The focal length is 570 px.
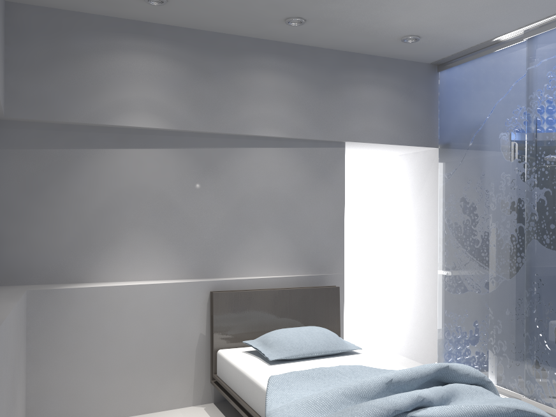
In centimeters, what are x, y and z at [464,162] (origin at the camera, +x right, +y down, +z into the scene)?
(157, -39, 474)

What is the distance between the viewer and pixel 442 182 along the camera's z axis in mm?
5005

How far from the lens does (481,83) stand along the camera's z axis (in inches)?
180

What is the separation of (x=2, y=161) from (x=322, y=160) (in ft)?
7.78

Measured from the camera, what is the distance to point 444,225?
497 cm

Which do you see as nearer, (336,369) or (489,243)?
(336,369)

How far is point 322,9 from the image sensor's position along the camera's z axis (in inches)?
148

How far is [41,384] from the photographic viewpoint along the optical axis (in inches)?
141

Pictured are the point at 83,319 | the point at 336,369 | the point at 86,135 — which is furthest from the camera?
the point at 86,135

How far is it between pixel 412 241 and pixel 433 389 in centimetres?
290

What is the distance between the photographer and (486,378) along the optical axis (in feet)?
9.79

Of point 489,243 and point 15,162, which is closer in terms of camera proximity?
point 15,162

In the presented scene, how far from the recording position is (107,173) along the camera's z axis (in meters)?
4.01

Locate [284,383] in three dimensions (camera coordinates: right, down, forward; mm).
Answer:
(36, 935, 3006)

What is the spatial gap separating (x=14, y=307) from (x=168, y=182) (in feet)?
5.00

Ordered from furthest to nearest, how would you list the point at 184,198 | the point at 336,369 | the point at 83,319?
1. the point at 184,198
2. the point at 83,319
3. the point at 336,369

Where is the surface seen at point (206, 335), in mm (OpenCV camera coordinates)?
(-523, 929, 4118)

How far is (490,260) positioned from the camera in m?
4.45

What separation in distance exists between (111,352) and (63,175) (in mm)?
1250

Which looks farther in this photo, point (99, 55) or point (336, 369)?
point (99, 55)

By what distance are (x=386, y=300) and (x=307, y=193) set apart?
1882 mm

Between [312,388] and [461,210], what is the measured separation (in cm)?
245

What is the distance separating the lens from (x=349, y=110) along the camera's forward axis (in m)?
4.71
